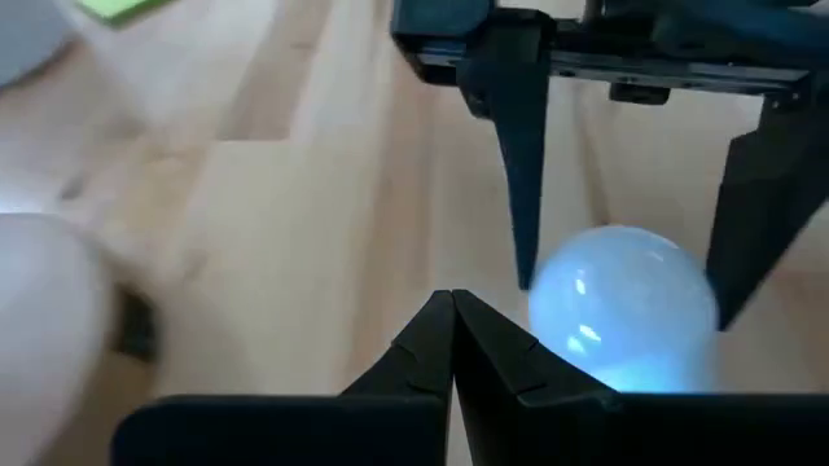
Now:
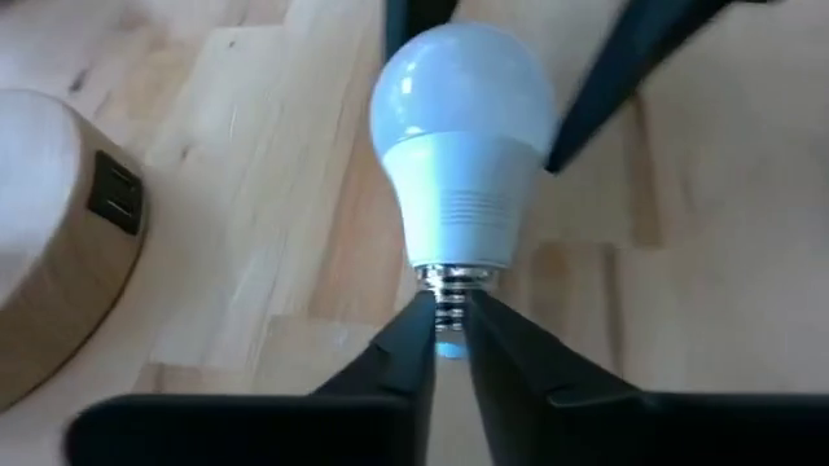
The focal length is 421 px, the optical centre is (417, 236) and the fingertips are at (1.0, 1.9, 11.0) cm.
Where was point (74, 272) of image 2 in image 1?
[95, 416]
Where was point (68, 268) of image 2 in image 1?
[90, 414]
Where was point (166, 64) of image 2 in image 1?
[167, 175]
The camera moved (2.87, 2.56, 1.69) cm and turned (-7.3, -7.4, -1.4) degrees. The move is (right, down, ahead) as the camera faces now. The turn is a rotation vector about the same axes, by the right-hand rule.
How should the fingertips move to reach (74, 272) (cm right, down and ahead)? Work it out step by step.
Match in image 1: (95, 416)
Lens distortion: small
With the camera's turn undone = (95, 416) rotated by (7.3, 7.4, 1.4) degrees = (182, 338)
Shift in x = 182 - 74 = 108 px
Pixels from centre = 182 - 417 = -235 px
Depth = (focal length * move right - pixels from centre * move ahead) / shift = (421 * 2.87 - (-235) * 1.69) / 108 = (1208.27 - (-397.15)) / 108 = 1605.42 / 108 = 14.9 cm
Right of the camera ≈ -12.3 cm
Down from the camera ≈ 1.3 cm
Offset = (right, down, depth) - fingertips = (-12.3, 1.3, 14.9) - (1.0, 1.9, 11.0) = (-13.3, -0.6, 3.9) cm
Between the fingers? no
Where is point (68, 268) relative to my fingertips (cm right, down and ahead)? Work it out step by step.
Match in image 1: (90, 414)
Lens distortion: small
With the camera's turn undone = (90, 414) rotated by (7.3, 7.4, 1.4) degrees = (177, 336)
Shift in x = 177 - 68 = 109 px
Pixels from centre = 177 - 417 = -240 px
Depth = (focal length * move right - pixels from centre * move ahead) / shift = (421 * 2.87 - (-240) * 1.69) / 109 = (1208.27 - (-405.6)) / 109 = 1613.87 / 109 = 14.8 cm
Right of the camera ≈ -12.5 cm
Down from the camera ≈ 1.2 cm
Offset = (right, down, depth) - fingertips = (-12.5, 1.2, 14.8) - (1.0, 1.9, 11.0) = (-13.5, -0.7, 3.8) cm
Between the fingers? no
